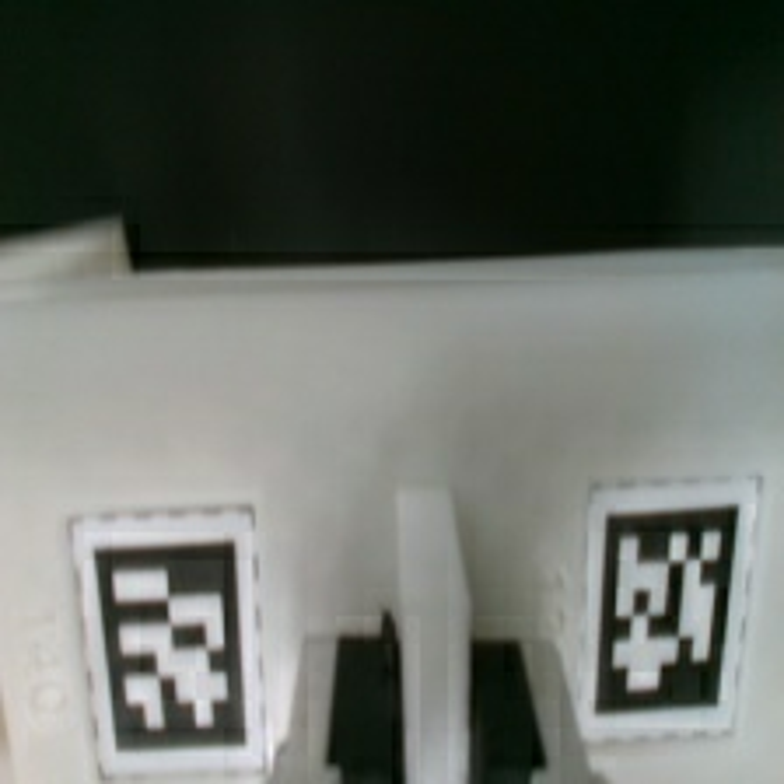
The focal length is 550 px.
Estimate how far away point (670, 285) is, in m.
0.107
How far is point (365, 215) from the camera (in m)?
0.137
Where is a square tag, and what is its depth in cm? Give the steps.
Location: (166, 596)
Edge pixels: (90, 646), (258, 638)
Apparent span = sqrt((258 - 90)**2 + (646 - 638)**2) = 168 px
Actual span ~ 3.5 cm
Depth = focal length * actual span / apparent span = 550 * 3.5 / 168 = 11.5 cm
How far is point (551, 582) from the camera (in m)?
0.115
